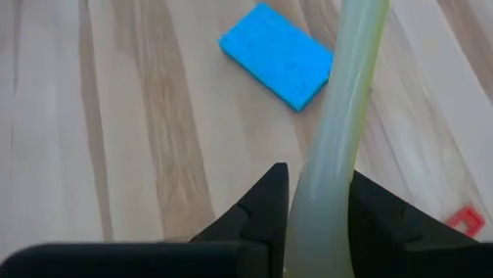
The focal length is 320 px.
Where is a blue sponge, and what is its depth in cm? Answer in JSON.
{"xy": [285, 58], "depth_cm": 29.9}
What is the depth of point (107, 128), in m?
0.315
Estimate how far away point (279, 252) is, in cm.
7.2
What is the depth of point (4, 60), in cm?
34.2
